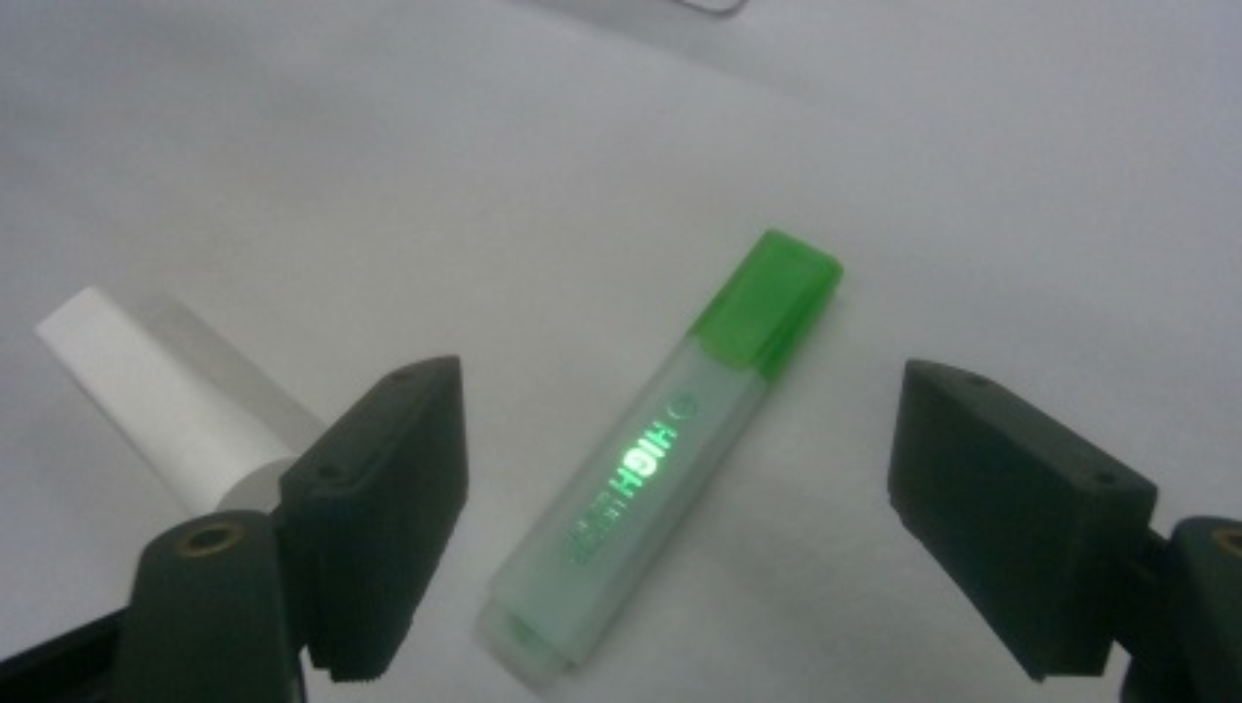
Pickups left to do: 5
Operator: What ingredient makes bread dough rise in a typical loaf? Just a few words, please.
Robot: Yeast, usually
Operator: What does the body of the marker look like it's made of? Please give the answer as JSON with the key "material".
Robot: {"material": "plastic"}
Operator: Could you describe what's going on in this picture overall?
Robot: Two dark gripper fingers reach in from the bottom left and right over a pale surface. Between them lies a marker with a translucent body and a colored cap, and a white object rests off to the left, partly hidden by one finger. The edge of something else just peeks in at the top.
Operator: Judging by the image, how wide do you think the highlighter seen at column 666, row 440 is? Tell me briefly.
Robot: Probably around 2.4 centimeters.
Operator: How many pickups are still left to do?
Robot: 5 pickups
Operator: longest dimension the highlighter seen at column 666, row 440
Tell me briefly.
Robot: Roughly 12.2 centimeters.
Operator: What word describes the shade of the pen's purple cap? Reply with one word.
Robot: Green
